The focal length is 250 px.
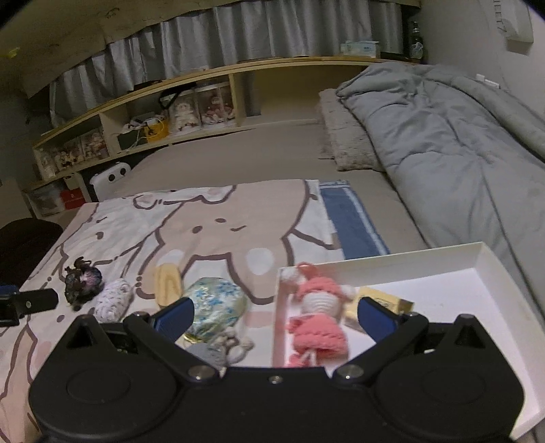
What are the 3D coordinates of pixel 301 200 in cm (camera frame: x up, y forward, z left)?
(7.3, 51.2, -4.6)

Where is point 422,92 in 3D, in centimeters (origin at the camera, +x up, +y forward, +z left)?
(44.0, 59.0, -43.7)

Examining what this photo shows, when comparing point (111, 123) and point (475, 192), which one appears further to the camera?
point (111, 123)

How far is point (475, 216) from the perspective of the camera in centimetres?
32.0

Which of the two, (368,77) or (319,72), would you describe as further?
(319,72)

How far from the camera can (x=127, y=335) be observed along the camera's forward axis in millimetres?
74

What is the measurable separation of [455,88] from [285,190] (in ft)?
2.083

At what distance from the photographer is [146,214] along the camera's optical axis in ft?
1.835

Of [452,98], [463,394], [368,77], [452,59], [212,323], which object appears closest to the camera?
[463,394]

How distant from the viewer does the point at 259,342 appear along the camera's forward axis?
29.2 centimetres

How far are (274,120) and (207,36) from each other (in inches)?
25.00

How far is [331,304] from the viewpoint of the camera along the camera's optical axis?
0.275 metres

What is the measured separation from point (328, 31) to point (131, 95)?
1017mm

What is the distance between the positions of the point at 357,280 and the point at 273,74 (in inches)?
45.84

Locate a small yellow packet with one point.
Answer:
(381, 303)

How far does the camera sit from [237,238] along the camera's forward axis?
0.456 meters

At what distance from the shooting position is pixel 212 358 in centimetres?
23.6

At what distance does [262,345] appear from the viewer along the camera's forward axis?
0.946 feet

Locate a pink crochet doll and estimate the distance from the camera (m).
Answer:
(318, 317), 0.264 m
